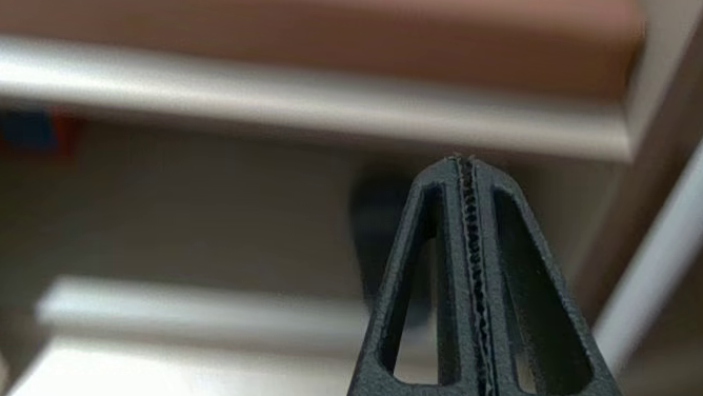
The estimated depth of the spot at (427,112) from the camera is 58.7 cm.
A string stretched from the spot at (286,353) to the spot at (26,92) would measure 44.4 cm.
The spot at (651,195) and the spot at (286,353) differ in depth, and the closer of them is the spot at (651,195).
